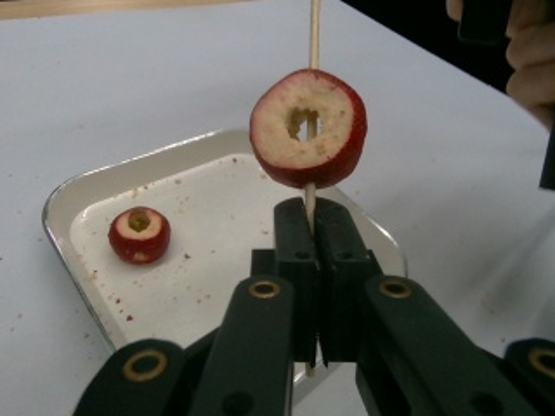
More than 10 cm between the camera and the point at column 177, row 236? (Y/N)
Y
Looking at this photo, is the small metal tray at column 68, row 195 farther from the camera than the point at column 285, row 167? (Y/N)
Y
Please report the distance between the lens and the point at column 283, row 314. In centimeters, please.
Estimated at 6.3 cm.
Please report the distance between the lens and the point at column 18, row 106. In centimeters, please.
Approximately 25.5 cm.
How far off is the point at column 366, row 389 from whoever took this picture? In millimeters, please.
It's about 72 mm away.
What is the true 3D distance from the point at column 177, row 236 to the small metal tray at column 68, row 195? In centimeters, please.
Approximately 6.0 cm.
